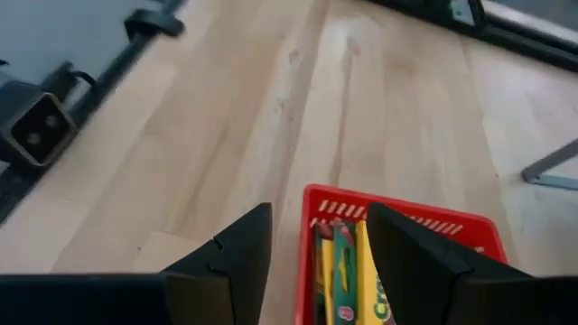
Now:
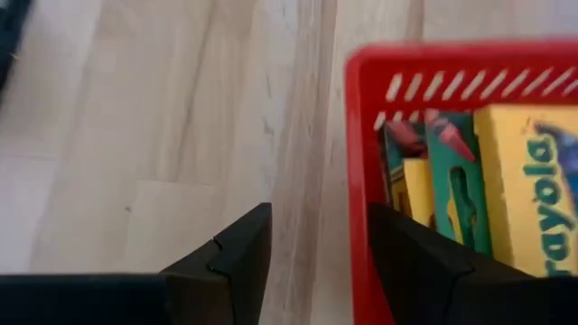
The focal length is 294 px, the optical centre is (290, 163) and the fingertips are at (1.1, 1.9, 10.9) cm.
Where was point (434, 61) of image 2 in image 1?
[343, 197]
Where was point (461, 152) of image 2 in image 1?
[349, 240]
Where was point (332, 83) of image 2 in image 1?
[286, 195]
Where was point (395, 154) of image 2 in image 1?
[318, 238]
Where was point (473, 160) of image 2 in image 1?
[353, 245]
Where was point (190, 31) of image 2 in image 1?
[206, 144]
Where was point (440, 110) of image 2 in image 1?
[342, 219]
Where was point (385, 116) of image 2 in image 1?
[317, 220]
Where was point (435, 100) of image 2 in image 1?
[342, 215]
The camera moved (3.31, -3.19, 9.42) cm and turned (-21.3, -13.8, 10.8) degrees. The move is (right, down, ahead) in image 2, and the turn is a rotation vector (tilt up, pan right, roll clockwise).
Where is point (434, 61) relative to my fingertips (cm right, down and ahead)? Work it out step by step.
Same point in image 1: (343, 197)
Lens distortion: small, but the parallax is too slight for a reliable depth
Estimated depth ≈ 9.3 cm
Right of the camera = (x - centre x) · depth / focal length = (434 - 290) · 9.3 / 294 = 4.6 cm
Down from the camera = (y - centre y) · depth / focal length = (61 - 163) · 9.3 / 294 = -3.2 cm
From the fingertips = (right, down, depth) - fingertips = (4.6, -3.2, 9.3) - (1.1, 1.9, 10.9) = (3.5, -5.1, -1.6) cm
Would the fingertips close on that exact spot? no
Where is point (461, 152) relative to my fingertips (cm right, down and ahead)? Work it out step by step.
Same point in image 1: (349, 240)
Lens distortion: small
With the camera's turn undone = (349, 240) rotated by (21.3, 13.8, -10.8) degrees = (430, 110)
Disparity in y = 110 - 152 = -42 px
Pixels from centre = 110 - 163 = -53 px
Depth = (focal length · move down - pixels from centre · move ahead) / disparity = (294 · (-3.19) - (-53) · 9.42) / (-42) = (-937.86 - (-499.26)) / (-42) = -438.6 / (-42) = 10.4 cm
Right of the camera = (x - centre x) · depth / focal length = (461 - 290) · 10.4 / 294 = 6.0 cm
Down from the camera = (y - centre y) · depth / focal length = (152 - 163) · 10.4 / 294 = -0.4 cm
From the fingertips = (right, down, depth) - fingertips = (6.0, -0.4, 10.4) - (1.1, 1.9, 10.9) = (4.9, -2.3, -0.5) cm
Would the fingertips close on that exact spot? no
